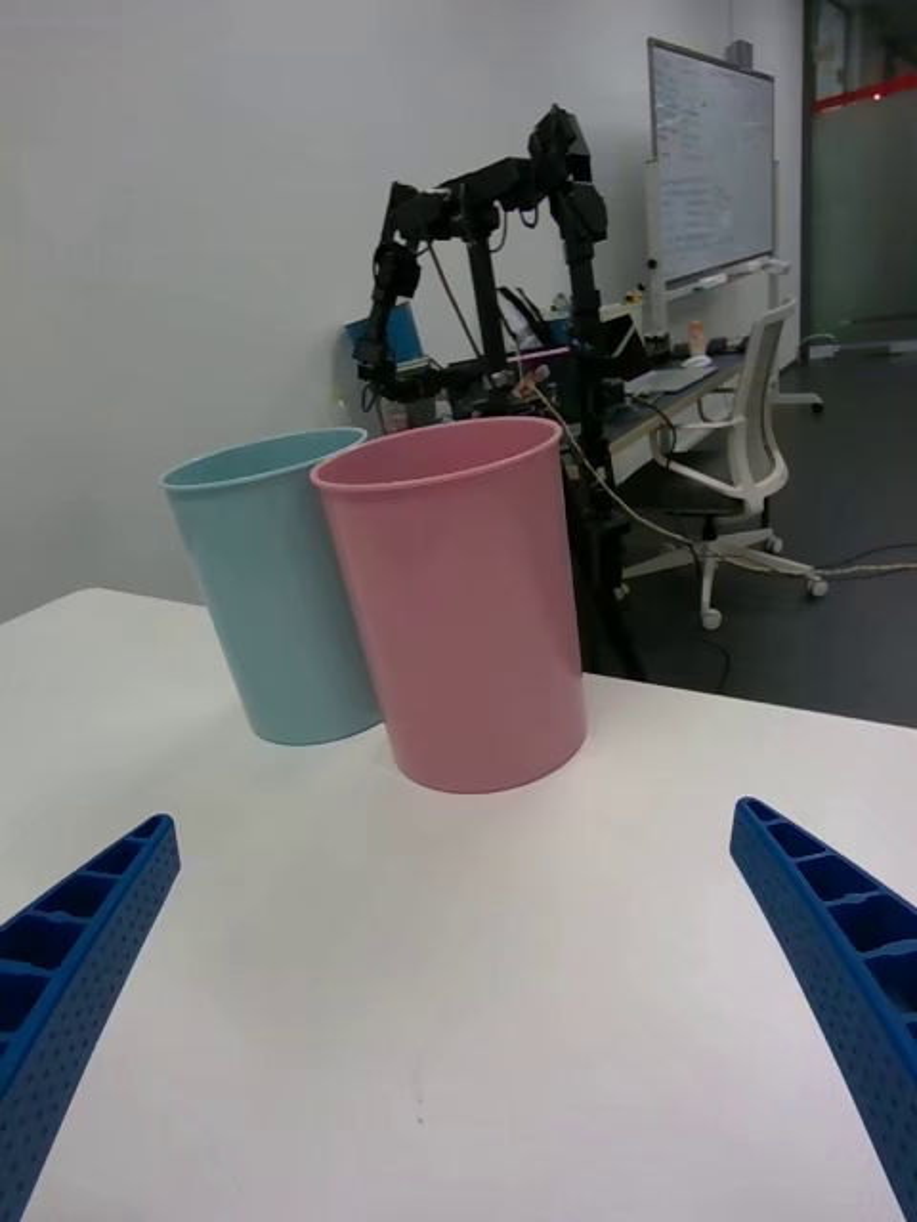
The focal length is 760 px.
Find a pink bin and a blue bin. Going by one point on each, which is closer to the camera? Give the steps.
Pink bin: at (461, 604), depth ~ 44.7 cm
Blue bin: at (277, 583), depth ~ 54.5 cm
Compare the depths: 44.7 < 54.5
Answer: pink bin
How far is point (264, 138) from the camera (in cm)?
181.3
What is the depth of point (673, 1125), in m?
0.30
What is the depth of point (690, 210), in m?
3.31
